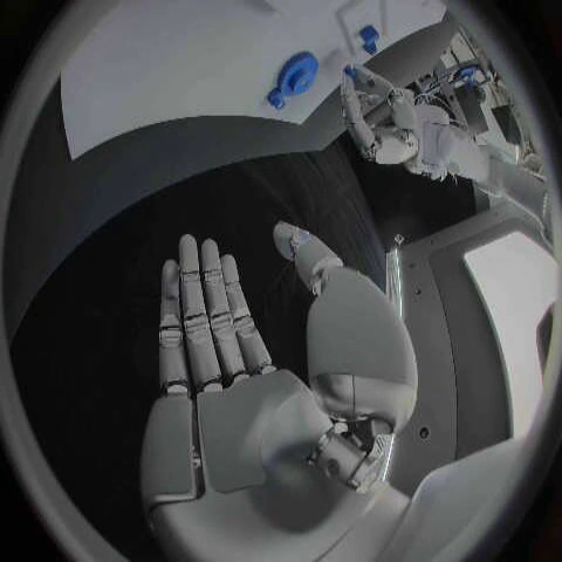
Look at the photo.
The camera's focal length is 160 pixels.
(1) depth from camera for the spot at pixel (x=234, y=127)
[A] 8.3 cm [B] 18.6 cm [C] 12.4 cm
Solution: B
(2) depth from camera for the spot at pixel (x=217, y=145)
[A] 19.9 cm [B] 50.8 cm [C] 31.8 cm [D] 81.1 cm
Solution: A
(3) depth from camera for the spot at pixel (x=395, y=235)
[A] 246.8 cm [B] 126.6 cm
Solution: A
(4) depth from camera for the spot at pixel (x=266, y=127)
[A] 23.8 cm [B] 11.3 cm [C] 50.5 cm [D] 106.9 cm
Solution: A
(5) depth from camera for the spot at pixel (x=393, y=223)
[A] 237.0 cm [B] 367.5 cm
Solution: A
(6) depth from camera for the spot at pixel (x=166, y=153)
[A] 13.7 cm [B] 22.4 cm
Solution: A
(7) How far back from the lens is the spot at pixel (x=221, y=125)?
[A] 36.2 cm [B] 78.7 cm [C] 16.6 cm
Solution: C
